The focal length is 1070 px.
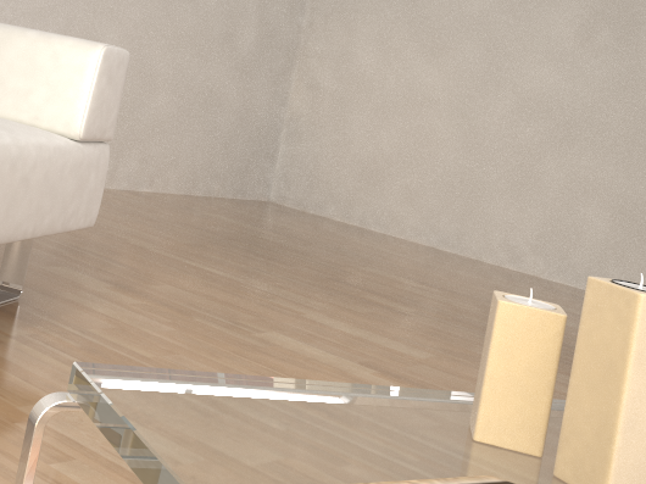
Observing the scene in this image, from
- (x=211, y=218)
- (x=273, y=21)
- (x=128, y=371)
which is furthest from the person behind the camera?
(x=273, y=21)

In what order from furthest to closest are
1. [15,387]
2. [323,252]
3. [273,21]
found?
[273,21] > [323,252] > [15,387]

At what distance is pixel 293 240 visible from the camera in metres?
4.33

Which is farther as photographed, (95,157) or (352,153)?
(352,153)

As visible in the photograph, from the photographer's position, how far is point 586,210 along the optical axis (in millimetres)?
4784

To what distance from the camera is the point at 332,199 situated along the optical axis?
5518 millimetres

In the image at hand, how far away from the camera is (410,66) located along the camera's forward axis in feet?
17.3

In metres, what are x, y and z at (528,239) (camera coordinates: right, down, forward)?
(0.91, -0.02, 4.93)

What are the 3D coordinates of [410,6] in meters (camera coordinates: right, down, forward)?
(0.44, -1.16, 5.27)

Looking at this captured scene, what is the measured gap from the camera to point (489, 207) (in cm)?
504

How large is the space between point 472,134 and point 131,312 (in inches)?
115

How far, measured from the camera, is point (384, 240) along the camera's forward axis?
5.04 meters

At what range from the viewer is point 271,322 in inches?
106

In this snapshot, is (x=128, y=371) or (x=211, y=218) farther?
(x=211, y=218)

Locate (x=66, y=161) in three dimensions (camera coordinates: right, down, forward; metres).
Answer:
(-0.50, -0.15, 2.05)

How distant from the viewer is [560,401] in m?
1.36

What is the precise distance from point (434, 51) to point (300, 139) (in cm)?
89

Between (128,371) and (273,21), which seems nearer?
(128,371)

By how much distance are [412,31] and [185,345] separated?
10.9ft

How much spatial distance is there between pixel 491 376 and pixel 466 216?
4047 millimetres

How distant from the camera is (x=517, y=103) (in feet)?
16.3

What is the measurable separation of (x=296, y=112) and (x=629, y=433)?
475 cm

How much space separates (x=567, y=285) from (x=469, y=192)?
2.00 feet
